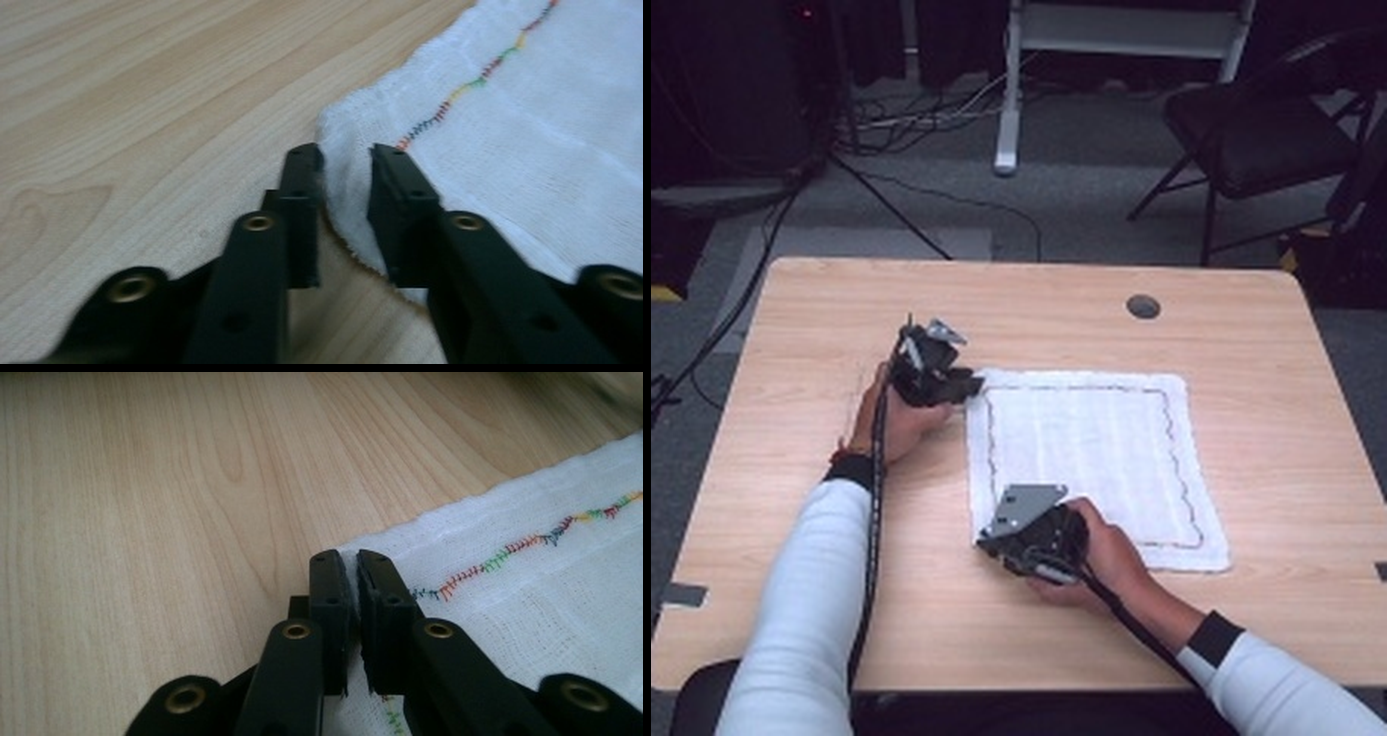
camera range to the thin cloth @ 546,599 (cm) = 10.6
foreground pick, the surface at 561,401 vs the surface at 460,480 = surface at 460,480
the surface at 219,453 to the surface at 199,667 depth separation (cm) = 3.4
lens-to-surface at 285,417 distance (cm) = 14.5
dist the thin cloth @ 546,599 to the surface at 392,486 (cm) = 6.9
the surface at 303,394 observed depth (cm) = 15.3
the surface at 392,486 distance from viewpoint (cm) = 13.8
the surface at 219,453 ↔ the surface at 561,401 distance (cm) = 18.4
